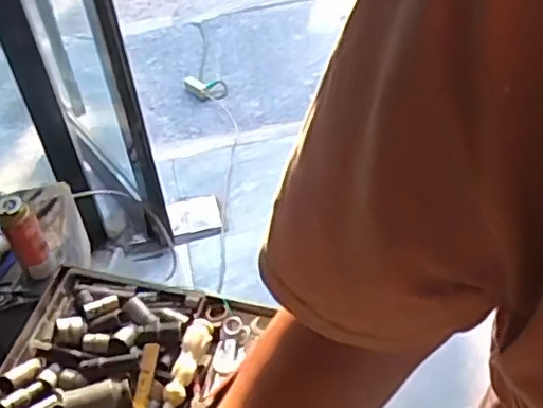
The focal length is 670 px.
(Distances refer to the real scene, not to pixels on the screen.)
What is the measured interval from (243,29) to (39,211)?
5.302ft

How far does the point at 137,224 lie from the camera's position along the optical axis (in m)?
1.864

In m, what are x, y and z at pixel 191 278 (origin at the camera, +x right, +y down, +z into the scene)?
(-0.229, 0.210, 1.873)

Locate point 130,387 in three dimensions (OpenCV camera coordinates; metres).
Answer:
(-0.174, 0.227, 0.806)

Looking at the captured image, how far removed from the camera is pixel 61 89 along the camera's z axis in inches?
77.63

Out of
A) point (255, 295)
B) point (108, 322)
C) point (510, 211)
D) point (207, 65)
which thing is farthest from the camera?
point (207, 65)

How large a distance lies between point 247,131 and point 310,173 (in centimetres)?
198.4

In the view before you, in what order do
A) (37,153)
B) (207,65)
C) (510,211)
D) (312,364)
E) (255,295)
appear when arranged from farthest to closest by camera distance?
(207,65) → (37,153) → (255,295) → (312,364) → (510,211)

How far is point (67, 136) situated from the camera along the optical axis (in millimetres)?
1984

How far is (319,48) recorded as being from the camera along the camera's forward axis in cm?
261.5

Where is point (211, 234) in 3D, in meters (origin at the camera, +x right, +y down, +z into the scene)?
(-0.176, 0.089, 1.917)

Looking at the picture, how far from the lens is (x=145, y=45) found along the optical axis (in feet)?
9.365

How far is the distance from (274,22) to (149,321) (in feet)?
6.966

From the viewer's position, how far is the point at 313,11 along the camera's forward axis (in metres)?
2.806

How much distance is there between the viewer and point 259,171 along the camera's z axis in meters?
2.067

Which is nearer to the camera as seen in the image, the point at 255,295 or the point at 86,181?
the point at 255,295

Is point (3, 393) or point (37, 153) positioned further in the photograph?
point (37, 153)

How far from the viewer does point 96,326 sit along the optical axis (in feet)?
2.790

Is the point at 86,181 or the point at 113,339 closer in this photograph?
the point at 113,339

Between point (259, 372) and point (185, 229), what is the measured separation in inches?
61.61

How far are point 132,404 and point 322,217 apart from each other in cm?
55.6

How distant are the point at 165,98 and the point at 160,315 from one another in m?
1.691

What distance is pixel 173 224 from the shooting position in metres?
1.978
